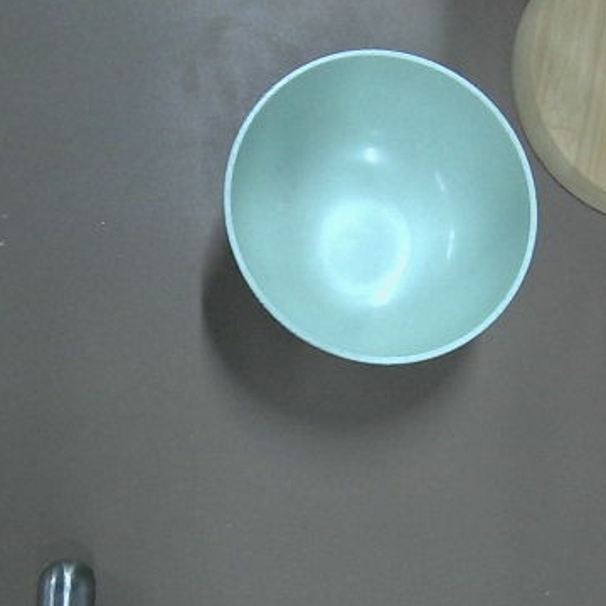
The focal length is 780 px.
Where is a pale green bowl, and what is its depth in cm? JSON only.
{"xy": [381, 196], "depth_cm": 37.1}
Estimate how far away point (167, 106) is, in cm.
37.1
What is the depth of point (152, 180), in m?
0.367
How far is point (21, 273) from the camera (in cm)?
35.5
